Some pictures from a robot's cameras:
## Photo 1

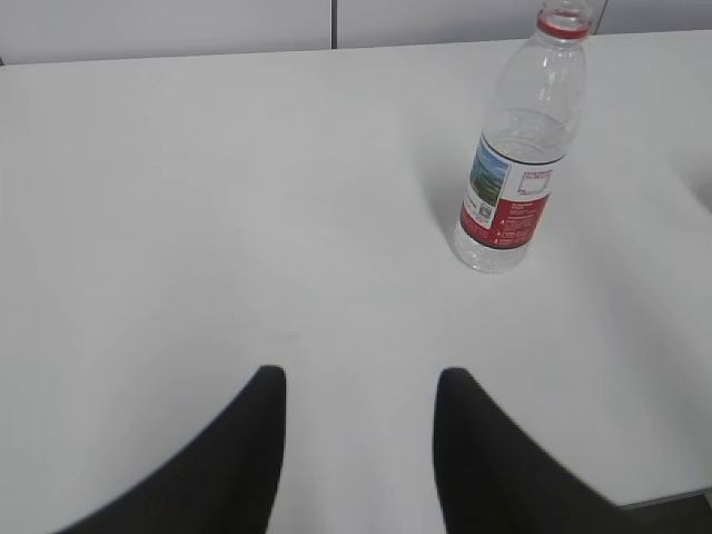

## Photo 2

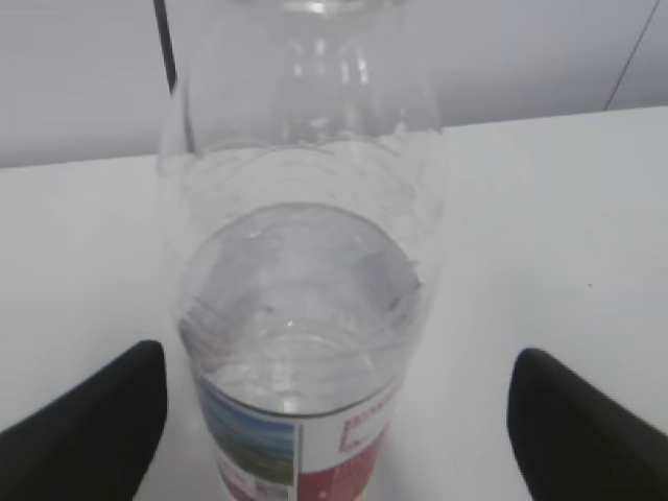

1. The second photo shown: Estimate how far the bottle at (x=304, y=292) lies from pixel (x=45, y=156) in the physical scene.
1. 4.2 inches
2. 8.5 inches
2. 8.5 inches
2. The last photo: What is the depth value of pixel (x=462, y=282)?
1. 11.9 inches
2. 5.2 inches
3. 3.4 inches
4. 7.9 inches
1. 11.9 inches
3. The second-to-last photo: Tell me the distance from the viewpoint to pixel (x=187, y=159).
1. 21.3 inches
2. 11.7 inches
1. 21.3 inches
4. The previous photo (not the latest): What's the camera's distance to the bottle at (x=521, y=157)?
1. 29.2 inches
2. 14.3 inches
2. 14.3 inches
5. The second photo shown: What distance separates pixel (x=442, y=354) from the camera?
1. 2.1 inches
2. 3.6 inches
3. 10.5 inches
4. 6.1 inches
3. 10.5 inches
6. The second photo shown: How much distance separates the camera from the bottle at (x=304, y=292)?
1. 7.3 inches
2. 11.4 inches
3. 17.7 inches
2. 11.4 inches
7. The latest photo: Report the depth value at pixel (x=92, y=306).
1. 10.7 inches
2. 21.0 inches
1. 10.7 inches
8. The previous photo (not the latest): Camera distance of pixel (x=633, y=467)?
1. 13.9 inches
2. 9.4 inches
1. 13.9 inches
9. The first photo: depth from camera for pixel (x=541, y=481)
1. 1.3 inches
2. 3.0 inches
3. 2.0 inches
2. 3.0 inches
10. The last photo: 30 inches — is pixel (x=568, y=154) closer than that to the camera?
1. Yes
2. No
1. Yes
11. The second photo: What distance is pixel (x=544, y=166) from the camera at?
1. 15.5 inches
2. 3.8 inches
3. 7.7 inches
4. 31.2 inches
1. 15.5 inches
